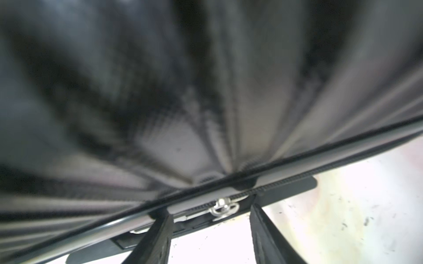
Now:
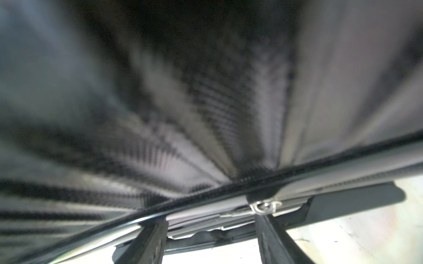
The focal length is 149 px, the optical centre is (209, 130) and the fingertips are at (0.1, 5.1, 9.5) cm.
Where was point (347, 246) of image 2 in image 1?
[288, 214]
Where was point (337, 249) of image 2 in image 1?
[281, 218]
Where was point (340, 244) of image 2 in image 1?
[283, 214]
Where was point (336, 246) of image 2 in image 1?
[280, 215]
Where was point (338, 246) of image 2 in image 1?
[282, 215]
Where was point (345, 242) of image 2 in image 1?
[286, 211]
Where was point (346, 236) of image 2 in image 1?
[287, 207]
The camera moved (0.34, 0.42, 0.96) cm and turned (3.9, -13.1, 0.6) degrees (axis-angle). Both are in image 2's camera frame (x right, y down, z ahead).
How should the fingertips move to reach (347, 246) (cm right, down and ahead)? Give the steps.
Same point in image 1: (288, 214)
Lens distortion: small
Corrected for the turn = (288, 214) rotated by (-3.9, 13.1, -0.6) degrees = (345, 243)
Parallax in y = 243 - 246 = -3 px, too small to triangulate
Estimated depth ≈ 13.2 cm
Right of the camera ≈ 12.4 cm
Down from the camera ≈ 9.6 cm
From the fingertips = (right, down, depth) - fingertips = (12.4, 9.6, 13.2) - (0.1, 5.1, 9.5) = (12.3, 4.5, 3.7) cm
Between the fingers? no
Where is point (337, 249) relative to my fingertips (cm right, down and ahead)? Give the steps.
Same point in image 1: (281, 218)
Lens distortion: small
Corrected for the turn = (281, 218) rotated by (-3.9, 13.1, -0.6) degrees = (336, 247)
Parallax in y = 247 - 249 = -2 px, too small to triangulate
Estimated depth ≈ 13.3 cm
Right of the camera ≈ 11.5 cm
Down from the camera ≈ 10.0 cm
From the fingertips = (right, down, depth) - fingertips = (11.5, 10.0, 13.3) - (0.1, 5.1, 9.5) = (11.4, 4.9, 3.8) cm
Between the fingers? no
